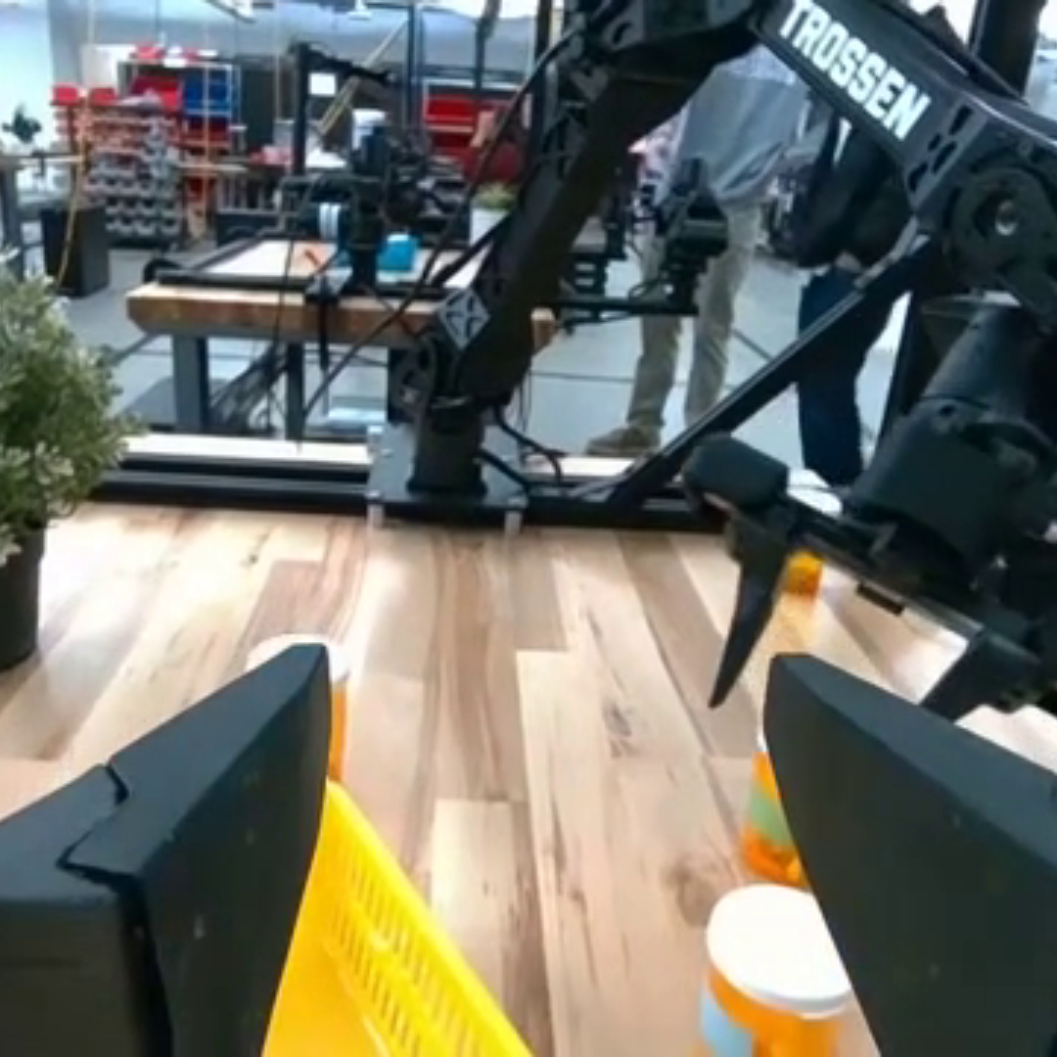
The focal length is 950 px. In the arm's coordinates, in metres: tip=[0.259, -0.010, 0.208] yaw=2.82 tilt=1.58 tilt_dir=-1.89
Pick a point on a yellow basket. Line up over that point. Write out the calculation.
Yellow basket: at (383, 988)
Going straight down, the gripper lands: below the picture
Offset right in the picture: about -0.031 m
Offset up in the picture: about 0.145 m
Picture right, in the arm's axes = (cos(yaw), sin(yaw)) = (cos(2.82), sin(2.82)) = (-0.949, 0.316)
Picture up, in the arm's axes = (-sin(yaw), cos(yaw)) = (-0.316, -0.949)
Move = offset right * picture right + offset up * picture up = -0.031 * (-0.949, 0.316) + 0.145 * (-0.316, -0.949) = (-0.016, -0.147) m
Goal = tip + move = (0.259, -0.010) + (-0.016, -0.147) = (0.243, -0.157) m
Length of the move = sqrt((-0.016)^2 + (-0.147)^2) = 0.148 m
Lined up to begin with (within 0.02 m)? 0.148 >= 0.02, so no
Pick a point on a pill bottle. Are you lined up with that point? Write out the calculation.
Pill bottle: at (773, 1002)
Going straight down, the gripper lands: below the picture
Offset right in the picture: about 0.081 m
Offset up in the picture: about 0.109 m
Picture right, in the arm's axes = (cos(yaw), sin(yaw)) = (cos(2.82), sin(2.82)) = (-0.949, 0.316)
Picture up, in the arm's axes = (-sin(yaw), cos(yaw)) = (-0.316, -0.949)
Move = offset right * picture right + offset up * picture up = 0.081 * (-0.949, 0.316) + 0.109 * (-0.316, -0.949) = (-0.111, -0.078) m
Goal = tip + move = (0.259, -0.010) + (-0.111, -0.078) = (0.148, -0.088) m
Length of the move = sqrt((-0.111)^2 + (-0.078)^2) = 0.136 m
Lined up (within 0.02 m)? 0.136 >= 0.02, so no
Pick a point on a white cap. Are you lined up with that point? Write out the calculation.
White cap: at (767, 935)
Going straight down, the gripper lands: below the picture
Offset right in the picture: about 0.084 m
Offset up in the picture: about 0.130 m
Picture right, in the arm's axes = (cos(yaw), sin(yaw)) = (cos(2.82), sin(2.82)) = (-0.949, 0.316)
Picture up, in the arm's axes = (-sin(yaw), cos(yaw)) = (-0.316, -0.949)
Move = offset right * picture right + offset up * picture up = 0.084 * (-0.949, 0.316) + 0.130 * (-0.316, -0.949) = (-0.121, -0.097) m
Goal = tip + move = (0.259, -0.010) + (-0.121, -0.097) = (0.138, -0.107) m
Length of the move = sqrt((-0.121)^2 + (-0.097)^2) = 0.155 m
Lined up (within 0.02 m)? 0.155 >= 0.02, so no
